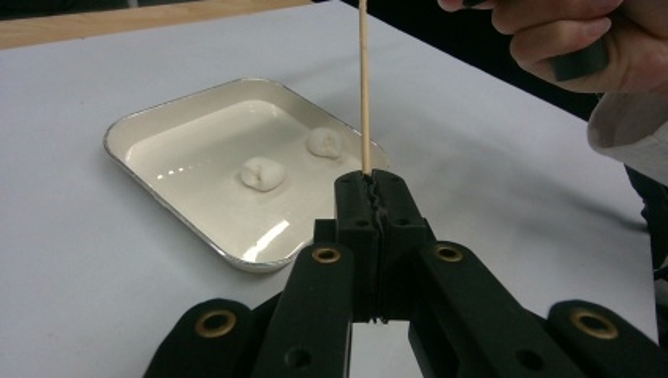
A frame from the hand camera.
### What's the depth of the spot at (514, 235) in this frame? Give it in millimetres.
It's roughly 262 millimetres from the lens.

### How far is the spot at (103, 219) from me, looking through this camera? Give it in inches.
Somewhere near 7.5 inches.

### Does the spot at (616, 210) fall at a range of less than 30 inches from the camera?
Yes

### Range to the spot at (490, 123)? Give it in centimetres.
Approximately 38.7 centimetres.

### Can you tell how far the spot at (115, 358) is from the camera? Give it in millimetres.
I'd say 145 millimetres.

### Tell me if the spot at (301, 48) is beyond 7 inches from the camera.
Yes

